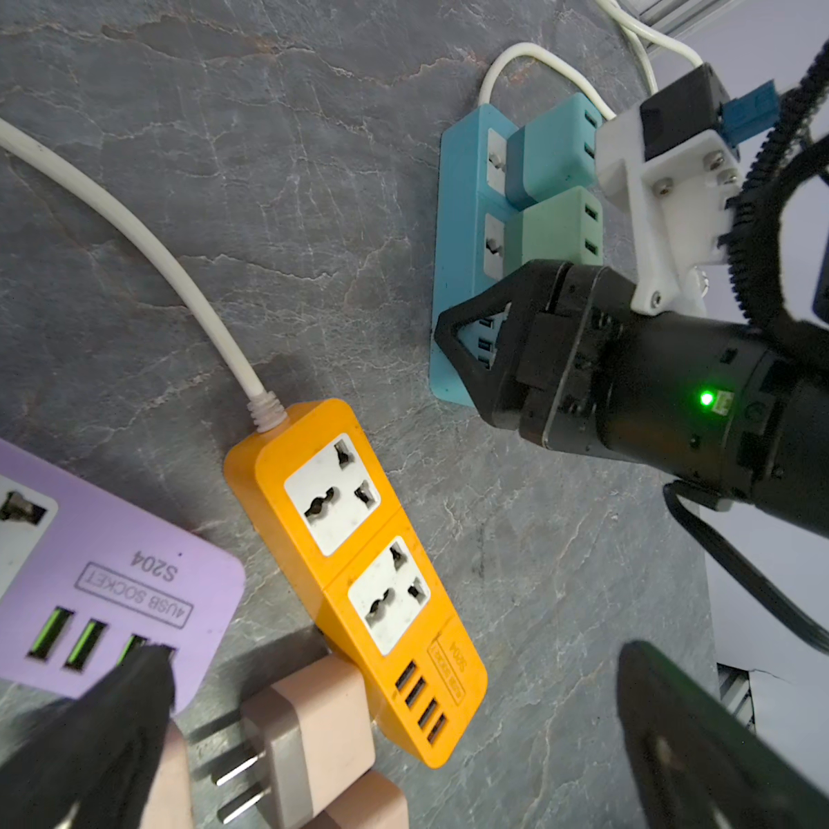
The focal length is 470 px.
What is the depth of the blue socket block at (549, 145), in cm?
26.2
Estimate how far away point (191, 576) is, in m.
0.15
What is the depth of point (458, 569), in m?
0.27
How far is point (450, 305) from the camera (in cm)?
25.7
